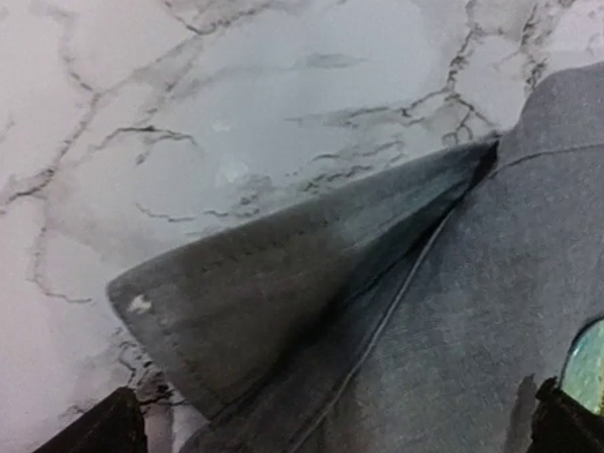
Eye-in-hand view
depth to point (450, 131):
14.9 centimeters
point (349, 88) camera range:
14.8 centimeters
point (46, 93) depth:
13.9 centimeters
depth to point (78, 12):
14.4 centimeters
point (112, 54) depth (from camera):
14.3 centimeters
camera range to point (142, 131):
14.0 centimeters
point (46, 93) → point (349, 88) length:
10.6 centimeters
